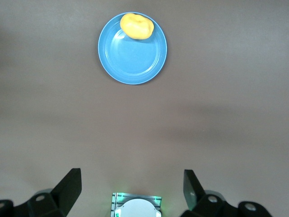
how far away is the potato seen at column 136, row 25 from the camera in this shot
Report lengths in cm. 45.6 cm.
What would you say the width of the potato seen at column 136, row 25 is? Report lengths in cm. 8.9 cm.
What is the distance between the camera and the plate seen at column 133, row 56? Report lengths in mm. 526 mm.
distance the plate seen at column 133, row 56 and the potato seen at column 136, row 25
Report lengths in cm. 9.3 cm.
